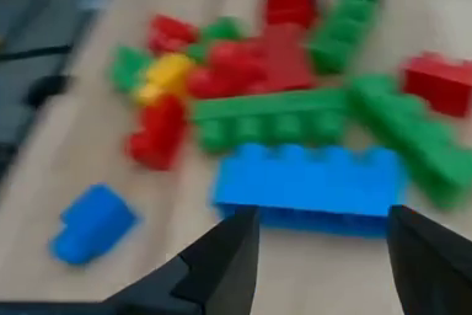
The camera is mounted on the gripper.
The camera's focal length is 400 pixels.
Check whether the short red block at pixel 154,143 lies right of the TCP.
No.
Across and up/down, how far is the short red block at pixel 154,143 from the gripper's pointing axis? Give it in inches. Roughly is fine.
5 in left, 2 in down.
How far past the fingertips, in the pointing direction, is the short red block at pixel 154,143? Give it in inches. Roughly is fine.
8 in forward.
